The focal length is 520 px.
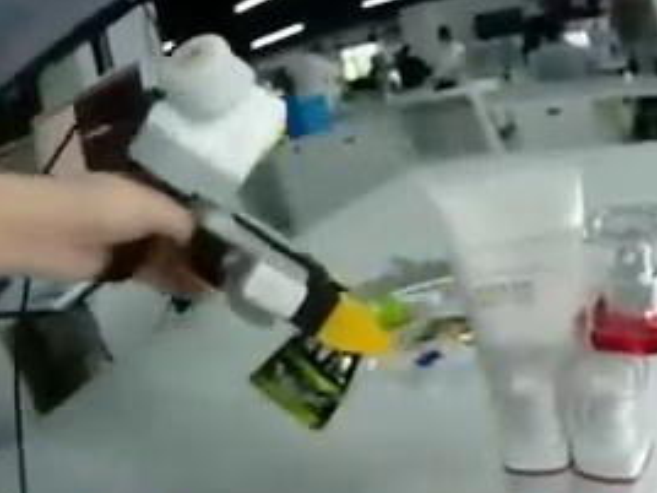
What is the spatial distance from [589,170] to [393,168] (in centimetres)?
189.1

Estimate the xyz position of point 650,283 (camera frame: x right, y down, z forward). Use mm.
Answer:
(116, 12, 163)

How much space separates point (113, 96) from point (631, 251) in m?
0.774

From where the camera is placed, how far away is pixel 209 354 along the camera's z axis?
23.77 inches

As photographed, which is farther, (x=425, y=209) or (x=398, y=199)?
(x=398, y=199)

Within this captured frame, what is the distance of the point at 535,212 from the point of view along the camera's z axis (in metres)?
0.187

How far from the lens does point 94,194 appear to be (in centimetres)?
25.2

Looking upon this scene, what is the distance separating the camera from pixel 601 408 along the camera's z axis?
0.156 m

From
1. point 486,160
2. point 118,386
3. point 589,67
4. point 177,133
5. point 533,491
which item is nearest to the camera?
point 533,491

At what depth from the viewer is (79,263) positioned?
0.272 m

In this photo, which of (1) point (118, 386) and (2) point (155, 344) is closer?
(1) point (118, 386)

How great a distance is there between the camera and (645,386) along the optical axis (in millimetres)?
166

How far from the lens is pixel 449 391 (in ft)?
1.258

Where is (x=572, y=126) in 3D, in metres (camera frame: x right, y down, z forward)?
(1.130, -0.599, 2.239)

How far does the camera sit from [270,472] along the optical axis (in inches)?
14.22

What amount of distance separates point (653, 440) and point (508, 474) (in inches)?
2.53

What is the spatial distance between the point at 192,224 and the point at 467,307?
147 mm
